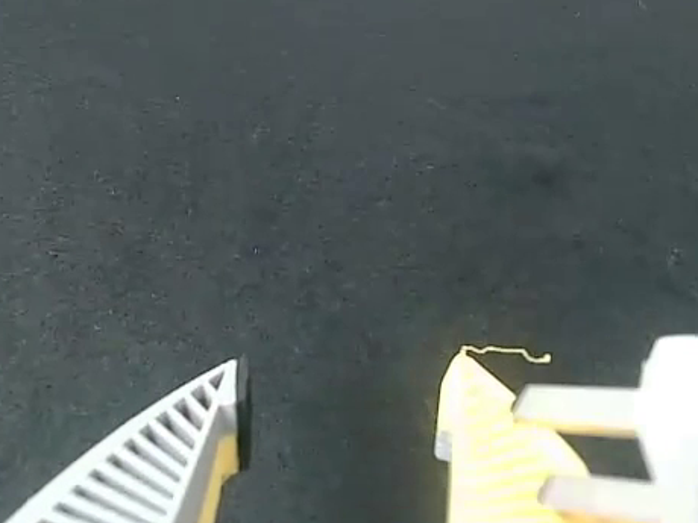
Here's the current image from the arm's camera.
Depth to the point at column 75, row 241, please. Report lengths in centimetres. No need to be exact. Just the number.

24

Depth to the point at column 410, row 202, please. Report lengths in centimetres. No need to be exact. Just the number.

26

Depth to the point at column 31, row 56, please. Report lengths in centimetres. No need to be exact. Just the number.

30

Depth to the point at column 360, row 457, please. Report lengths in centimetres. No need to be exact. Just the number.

21

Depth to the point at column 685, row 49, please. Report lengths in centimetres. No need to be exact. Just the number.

33

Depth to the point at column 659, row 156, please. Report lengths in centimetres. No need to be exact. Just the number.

29

